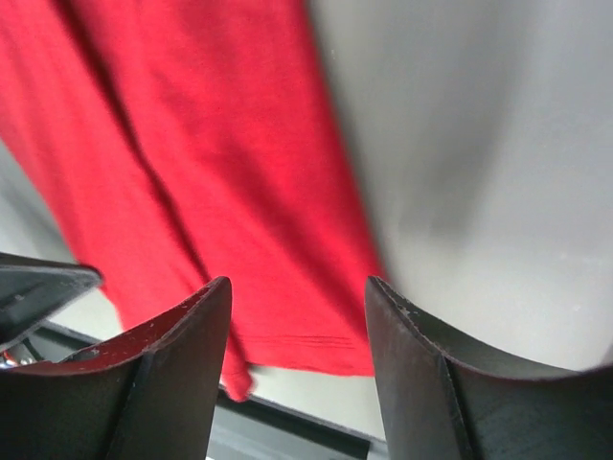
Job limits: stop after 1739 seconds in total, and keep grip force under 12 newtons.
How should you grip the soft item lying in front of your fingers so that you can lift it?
Pinch a fold or edge gently

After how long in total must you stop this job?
You must stop after 1739 seconds in total.

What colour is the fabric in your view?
Red

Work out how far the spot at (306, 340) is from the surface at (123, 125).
160 millimeters

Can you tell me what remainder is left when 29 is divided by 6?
The remainder is 5, because 6 times 4 is 24 and 29 minus 24 is 5.

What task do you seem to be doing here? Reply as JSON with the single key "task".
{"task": "handling or folding a cloth on a flat surface"}

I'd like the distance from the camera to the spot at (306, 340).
231 millimeters

